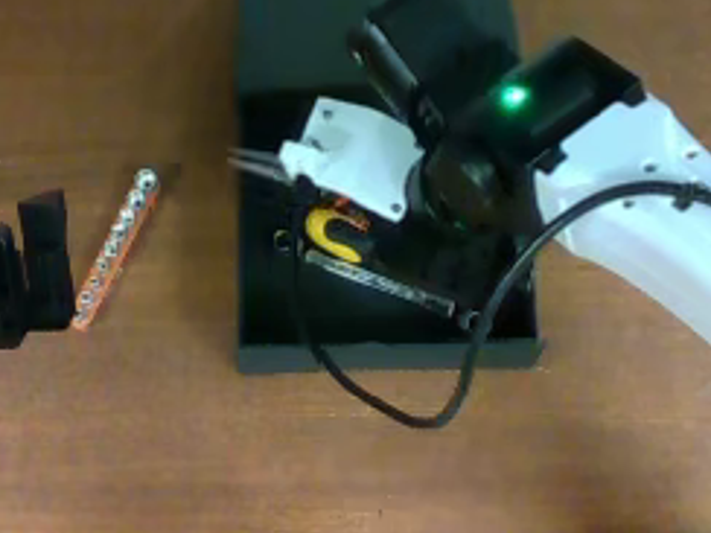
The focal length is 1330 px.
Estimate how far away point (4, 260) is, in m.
0.637
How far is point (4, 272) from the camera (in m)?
0.639
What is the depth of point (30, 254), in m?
0.658
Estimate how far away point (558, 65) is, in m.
0.590
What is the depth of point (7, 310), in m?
0.647
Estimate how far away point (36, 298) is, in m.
0.667
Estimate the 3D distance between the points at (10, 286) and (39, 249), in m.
0.026
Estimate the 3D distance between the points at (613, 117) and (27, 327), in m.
0.311
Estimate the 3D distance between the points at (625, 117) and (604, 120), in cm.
0.8
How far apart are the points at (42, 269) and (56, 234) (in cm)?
1.9
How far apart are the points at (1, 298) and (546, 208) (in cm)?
26.6
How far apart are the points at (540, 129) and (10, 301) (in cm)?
26.9
